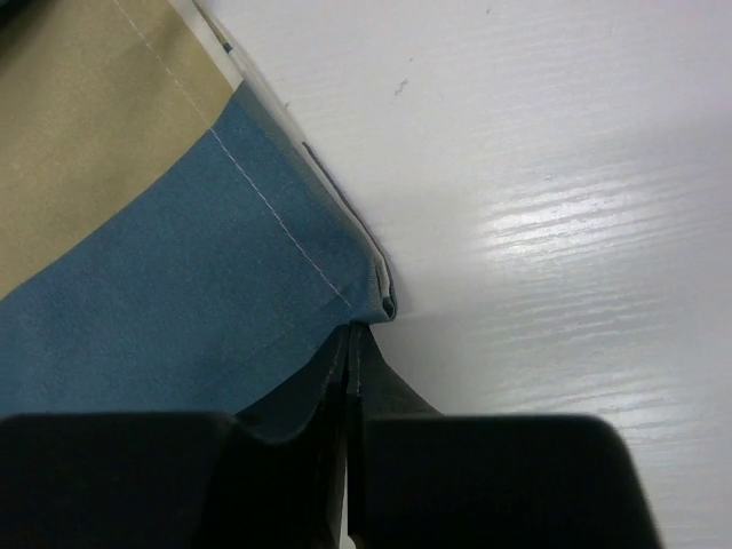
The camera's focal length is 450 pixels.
### I need to know: is pixel column 352, row 331 over 6 cm from the camera? (Y/N)
Y

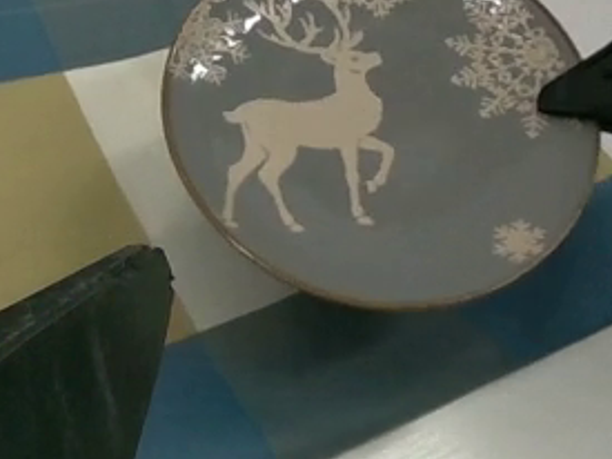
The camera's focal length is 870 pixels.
### I need to know: is pixel column 192, row 257 over 80 cm from the camera? (Y/N)
N

